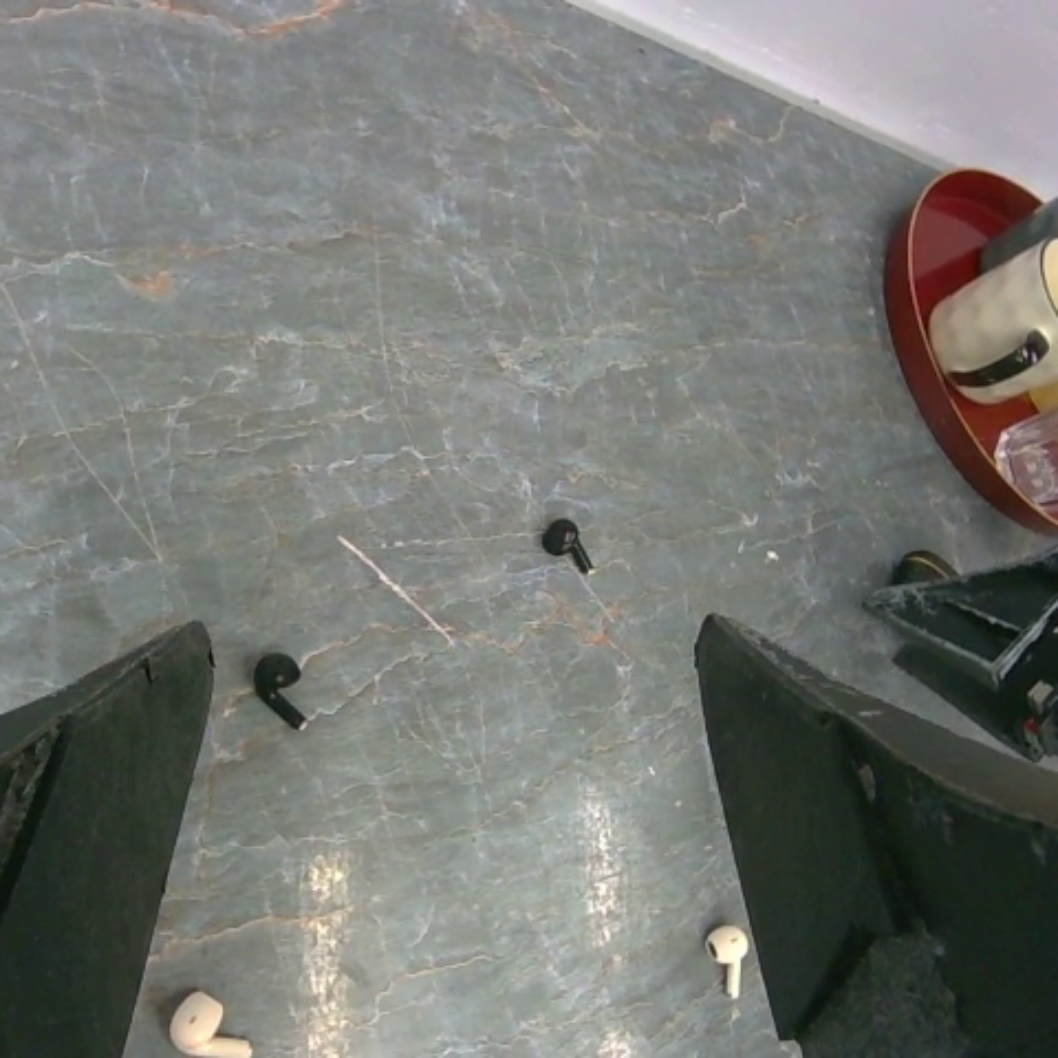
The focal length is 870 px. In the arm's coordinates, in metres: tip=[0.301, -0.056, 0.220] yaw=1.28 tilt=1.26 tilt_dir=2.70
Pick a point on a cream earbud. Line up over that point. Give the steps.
Cream earbud: at (197, 1019)
Going straight down, the gripper lands at: (221, 752)
Offset right in the image ≈ -0.001 m
Offset up in the image ≈ -0.089 m
Image right, in the arm's axes = (cos(yaw), sin(yaw)) = (cos(1.28), sin(1.28)) = (0.287, 0.958)
Image up, in the arm's axes = (-sin(yaw), cos(yaw)) = (-0.958, 0.287)
Move = offset right · image right + offset up · image up = -0.001 · (0.287, 0.958) + (-0.089) · (-0.958, 0.287) = (0.085, -0.027) m
Target = tip + move = (0.301, -0.056) + (0.085, -0.027) = (0.386, -0.083) m
Distance to move = √(0.085² + (-0.027)²) = 0.089 m
Lined up before the move (within 0.02 m)? 0.089 ≥ 0.02, so no
